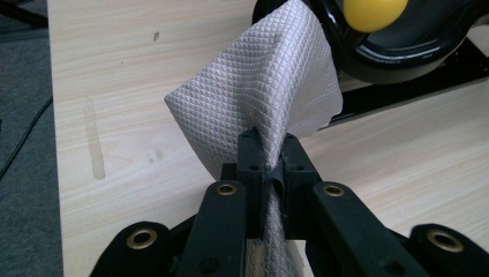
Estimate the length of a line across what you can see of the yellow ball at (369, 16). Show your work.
Actual size ≈ 2.7 cm
Endpoints: (345, 16), (398, 16)
Apparent size = 398 − 345 = 53 px
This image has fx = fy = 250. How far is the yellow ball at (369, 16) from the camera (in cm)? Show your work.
Distance = focal length × actual size ÷ apparent size = 250 × 2.7 ÷ 53 = 12.7 cm
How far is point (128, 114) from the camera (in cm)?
24.2
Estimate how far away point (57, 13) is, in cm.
29.2
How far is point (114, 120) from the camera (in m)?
0.24
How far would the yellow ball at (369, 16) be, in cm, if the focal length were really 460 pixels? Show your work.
Distance = focal length × actual size ÷ apparent size = 460 × 2.7 ÷ 53 = 23.4 cm
